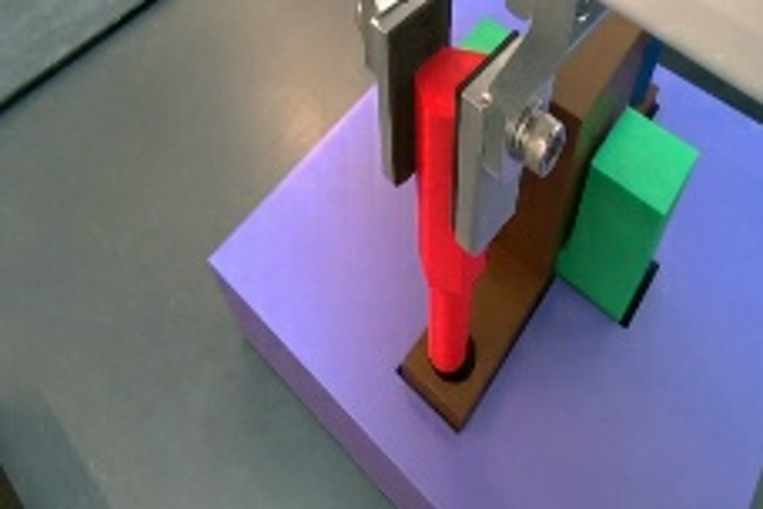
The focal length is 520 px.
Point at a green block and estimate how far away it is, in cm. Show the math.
Pixel: (627, 212)
Opposite edges: (580, 197), (661, 230)
Size in the image = √((661 - 580)² + (230 - 197)²) = 87 px
Physical size ≈ 3.1 cm
Depth = focal length · physical size / size in the image = 520 · 3.1 / 87 = 18.5 cm
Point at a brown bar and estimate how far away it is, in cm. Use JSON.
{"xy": [577, 108], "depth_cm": 17.0}
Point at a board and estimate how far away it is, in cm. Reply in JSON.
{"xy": [319, 286], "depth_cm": 23.8}
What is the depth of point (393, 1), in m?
0.131
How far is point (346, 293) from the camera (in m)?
0.237
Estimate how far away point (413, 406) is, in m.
0.213
